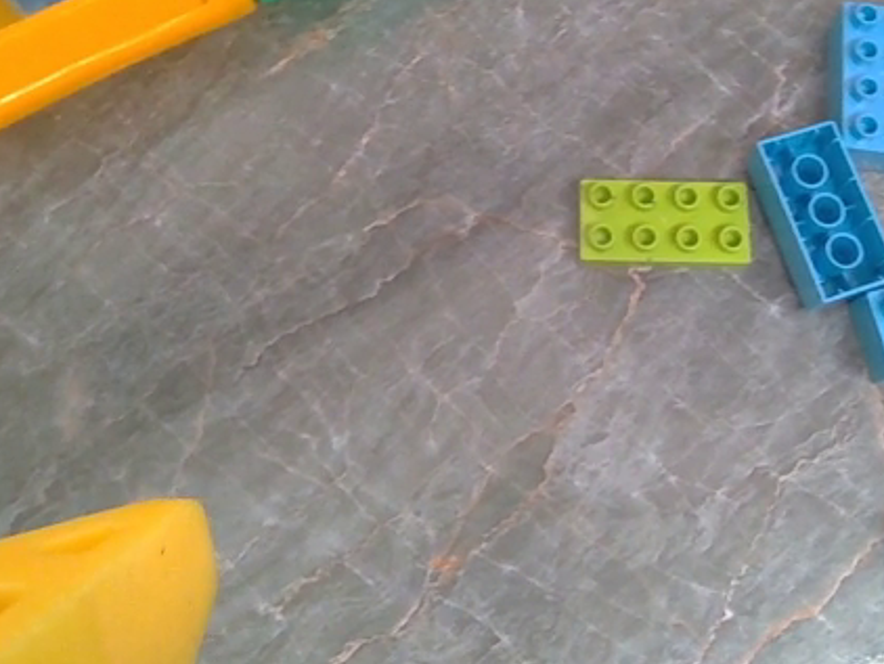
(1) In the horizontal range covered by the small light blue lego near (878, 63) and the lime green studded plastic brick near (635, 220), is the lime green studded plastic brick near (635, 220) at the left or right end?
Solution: Left
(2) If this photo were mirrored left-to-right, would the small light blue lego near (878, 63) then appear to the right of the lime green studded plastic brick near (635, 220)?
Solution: No
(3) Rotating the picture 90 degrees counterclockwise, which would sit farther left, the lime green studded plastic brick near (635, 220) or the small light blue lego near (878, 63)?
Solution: The small light blue lego
